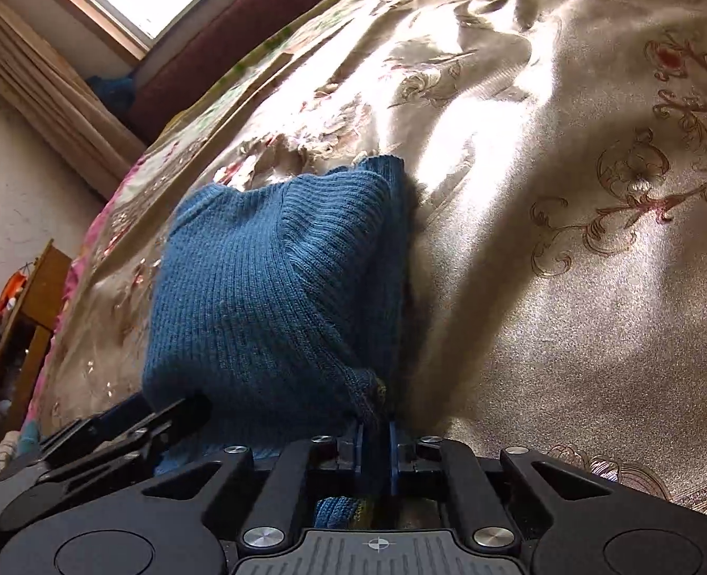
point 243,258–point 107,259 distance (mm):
543
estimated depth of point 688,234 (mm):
113
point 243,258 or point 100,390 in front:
point 243,258
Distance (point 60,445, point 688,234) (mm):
343
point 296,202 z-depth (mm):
203
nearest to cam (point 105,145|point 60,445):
point 60,445
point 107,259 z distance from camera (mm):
598
